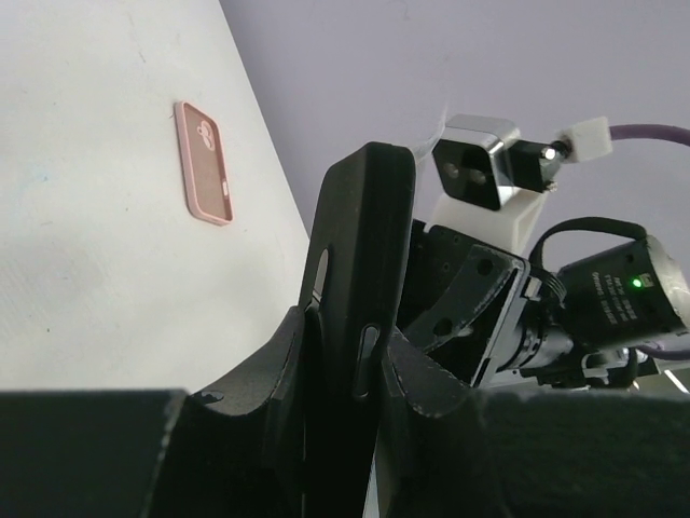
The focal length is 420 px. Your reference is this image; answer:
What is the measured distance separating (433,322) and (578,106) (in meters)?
0.663

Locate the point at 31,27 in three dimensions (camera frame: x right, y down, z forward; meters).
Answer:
(-0.259, -0.194, 0.342)

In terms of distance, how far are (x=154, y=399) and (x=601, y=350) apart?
0.902 feet

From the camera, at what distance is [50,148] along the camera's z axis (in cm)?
33.0

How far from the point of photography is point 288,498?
0.288 ft

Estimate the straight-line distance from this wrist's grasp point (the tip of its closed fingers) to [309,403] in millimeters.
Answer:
44

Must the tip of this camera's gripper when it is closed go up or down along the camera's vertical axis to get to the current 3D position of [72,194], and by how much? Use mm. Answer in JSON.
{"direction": "up", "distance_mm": 74}

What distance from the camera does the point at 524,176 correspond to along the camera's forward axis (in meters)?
0.210

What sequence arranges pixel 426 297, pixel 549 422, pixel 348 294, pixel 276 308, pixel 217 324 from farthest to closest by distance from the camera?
pixel 276 308 > pixel 217 324 > pixel 426 297 > pixel 348 294 > pixel 549 422

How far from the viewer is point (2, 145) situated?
11.65 inches

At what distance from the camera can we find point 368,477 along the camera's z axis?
10.3 cm

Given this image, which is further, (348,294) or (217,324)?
(217,324)

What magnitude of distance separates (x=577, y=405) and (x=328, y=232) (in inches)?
3.84

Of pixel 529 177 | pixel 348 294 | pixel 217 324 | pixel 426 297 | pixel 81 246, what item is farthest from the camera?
pixel 217 324

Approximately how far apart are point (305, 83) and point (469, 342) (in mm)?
682

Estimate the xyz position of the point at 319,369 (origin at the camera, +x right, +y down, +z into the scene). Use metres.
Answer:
(-0.007, 0.027, 0.110)

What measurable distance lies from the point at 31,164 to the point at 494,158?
1.072ft

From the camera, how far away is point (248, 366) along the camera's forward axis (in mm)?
91

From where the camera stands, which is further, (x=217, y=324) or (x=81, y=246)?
(x=217, y=324)

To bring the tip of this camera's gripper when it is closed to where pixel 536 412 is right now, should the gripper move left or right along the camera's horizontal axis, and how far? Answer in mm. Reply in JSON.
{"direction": "right", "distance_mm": 16}

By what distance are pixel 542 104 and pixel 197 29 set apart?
0.554 m

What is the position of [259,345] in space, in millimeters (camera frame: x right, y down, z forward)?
(-116, 105, 551)

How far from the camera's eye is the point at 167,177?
0.459m

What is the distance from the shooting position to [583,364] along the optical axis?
0.297m

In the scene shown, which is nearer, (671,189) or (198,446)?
(198,446)

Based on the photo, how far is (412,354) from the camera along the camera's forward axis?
99 millimetres

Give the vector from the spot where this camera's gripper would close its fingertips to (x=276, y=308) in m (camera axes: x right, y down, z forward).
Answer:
(-0.104, 0.045, 0.472)
